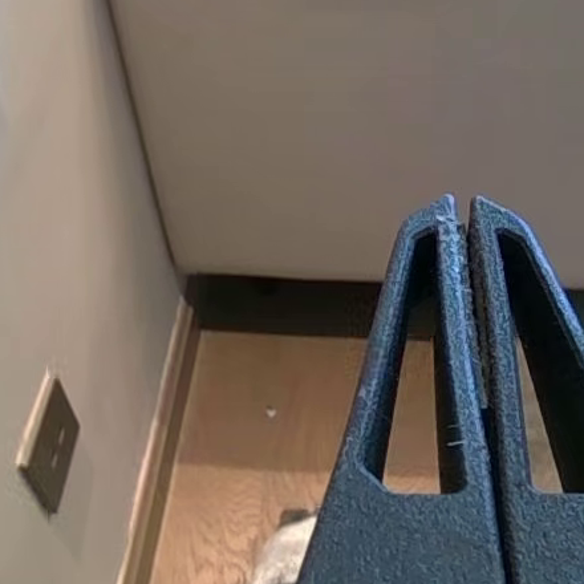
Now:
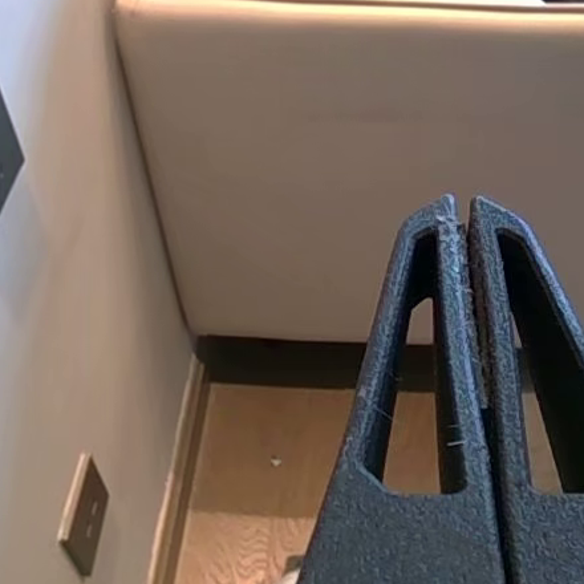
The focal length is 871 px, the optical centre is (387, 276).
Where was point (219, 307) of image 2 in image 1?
[208, 238]
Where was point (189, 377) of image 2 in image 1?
[175, 320]
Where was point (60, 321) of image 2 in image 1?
[17, 210]
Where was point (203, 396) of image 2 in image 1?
[192, 343]
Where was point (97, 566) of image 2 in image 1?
[65, 503]
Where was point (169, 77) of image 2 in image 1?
out of view
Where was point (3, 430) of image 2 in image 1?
out of view
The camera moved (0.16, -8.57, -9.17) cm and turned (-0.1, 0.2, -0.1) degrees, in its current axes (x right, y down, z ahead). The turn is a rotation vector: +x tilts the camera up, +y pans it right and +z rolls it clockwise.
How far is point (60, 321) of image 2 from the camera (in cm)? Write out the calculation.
In image 1: (17, 210)
Lens distortion: small
With the camera's turn undone = (17, 210) rotated by (0.1, -0.2, 0.1) degrees = (13, 208)
Parallax in y = 208 − 321 = -113 px
Pixels from centre = 208 − 276 = -68 px
Depth = (focal length × move down − pixels from centre × move ahead) / parallax = (871 × (-8.57) − (-68) × (-9.17)) / (-113) = (-7464.47 − 623.56) / (-113) = -8088.03 / (-113) = 71.6 cm
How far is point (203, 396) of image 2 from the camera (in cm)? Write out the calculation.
In image 1: (192, 343)
Lens distortion: small
With the camera's turn undone = (192, 343) rotated by (0.1, -0.2, 0.1) degrees = (189, 341)
Parallax in y = 341 − 396 = -55 px
Pixels from centre = 341 − 276 = 65 px
Depth = (focal length × move down − pixels from centre × move ahead) / parallax = (871 × (-8.57) − 65 × (-9.17)) / (-55) = (-7464.47 − (-596.05)) / (-55) = -6868.42 / (-55) = 124.9 cm
